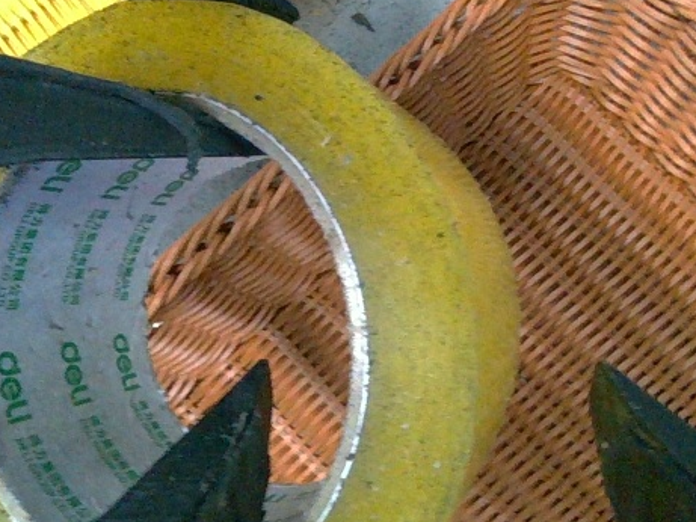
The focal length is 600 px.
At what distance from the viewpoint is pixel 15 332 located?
11.8 cm

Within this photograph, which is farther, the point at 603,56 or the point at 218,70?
the point at 603,56

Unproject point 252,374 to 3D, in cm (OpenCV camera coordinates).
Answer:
(-1.4, 1.7, 9.0)

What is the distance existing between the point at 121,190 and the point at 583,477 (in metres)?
0.218

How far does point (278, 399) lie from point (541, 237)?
5.24 inches

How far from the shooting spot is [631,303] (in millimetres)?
258

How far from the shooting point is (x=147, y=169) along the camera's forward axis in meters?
0.130

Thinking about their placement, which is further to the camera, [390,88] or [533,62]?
[533,62]

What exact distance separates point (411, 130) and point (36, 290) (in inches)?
3.19

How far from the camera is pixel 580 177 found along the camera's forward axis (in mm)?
265

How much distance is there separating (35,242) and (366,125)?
2.84 inches

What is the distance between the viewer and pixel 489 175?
0.265 meters

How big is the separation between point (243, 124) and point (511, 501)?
21.6 cm

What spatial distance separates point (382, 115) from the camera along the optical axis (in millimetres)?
90

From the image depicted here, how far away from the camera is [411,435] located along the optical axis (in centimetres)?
8.5

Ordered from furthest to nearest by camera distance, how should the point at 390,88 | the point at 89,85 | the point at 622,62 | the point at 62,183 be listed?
1. the point at 622,62
2. the point at 390,88
3. the point at 62,183
4. the point at 89,85

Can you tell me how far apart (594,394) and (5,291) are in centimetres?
10.8

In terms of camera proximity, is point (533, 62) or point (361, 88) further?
point (533, 62)

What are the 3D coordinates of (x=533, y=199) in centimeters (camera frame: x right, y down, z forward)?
(8.3, -2.7, 26.6)

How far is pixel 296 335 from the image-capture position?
260 millimetres

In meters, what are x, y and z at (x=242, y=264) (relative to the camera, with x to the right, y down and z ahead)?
(-0.040, 0.001, 0.229)

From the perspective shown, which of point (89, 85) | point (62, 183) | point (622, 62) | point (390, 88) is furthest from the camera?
point (622, 62)

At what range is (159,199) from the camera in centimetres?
14.0
